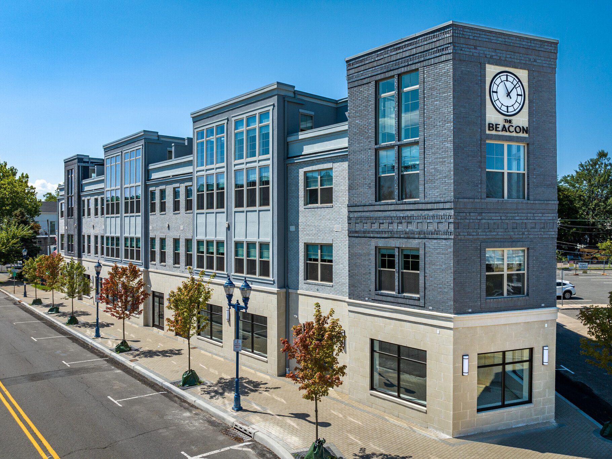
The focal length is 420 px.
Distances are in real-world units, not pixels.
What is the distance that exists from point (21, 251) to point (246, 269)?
4866 cm

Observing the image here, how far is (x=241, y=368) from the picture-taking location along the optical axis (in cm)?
2221

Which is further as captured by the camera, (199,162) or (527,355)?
(199,162)

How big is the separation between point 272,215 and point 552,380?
13.8 meters

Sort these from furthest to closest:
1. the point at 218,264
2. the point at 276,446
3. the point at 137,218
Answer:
1. the point at 137,218
2. the point at 218,264
3. the point at 276,446

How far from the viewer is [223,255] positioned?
81.1ft

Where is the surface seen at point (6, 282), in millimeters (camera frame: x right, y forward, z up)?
(-41207, 57655, -7266)

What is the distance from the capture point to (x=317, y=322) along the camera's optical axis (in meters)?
13.3

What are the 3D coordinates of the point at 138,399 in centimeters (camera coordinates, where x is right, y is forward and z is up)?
(-712, 1774, -720)

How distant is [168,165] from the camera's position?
29.7 meters

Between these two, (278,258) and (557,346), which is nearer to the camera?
(278,258)

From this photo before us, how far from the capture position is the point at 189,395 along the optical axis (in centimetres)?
1782

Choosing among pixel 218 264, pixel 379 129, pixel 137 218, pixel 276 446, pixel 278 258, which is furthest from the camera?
pixel 137 218

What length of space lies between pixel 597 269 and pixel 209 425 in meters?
65.0

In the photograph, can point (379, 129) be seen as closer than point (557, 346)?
Yes

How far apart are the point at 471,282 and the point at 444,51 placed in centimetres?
804

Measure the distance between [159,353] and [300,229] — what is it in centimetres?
1179

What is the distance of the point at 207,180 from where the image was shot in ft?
83.9

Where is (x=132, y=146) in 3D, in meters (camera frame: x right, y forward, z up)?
(-13.81, 33.36, 6.59)

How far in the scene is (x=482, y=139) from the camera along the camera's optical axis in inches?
585

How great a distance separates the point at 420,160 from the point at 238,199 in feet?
37.6

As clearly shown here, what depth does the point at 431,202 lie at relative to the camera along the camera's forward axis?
14790 millimetres

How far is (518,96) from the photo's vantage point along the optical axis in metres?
15.4
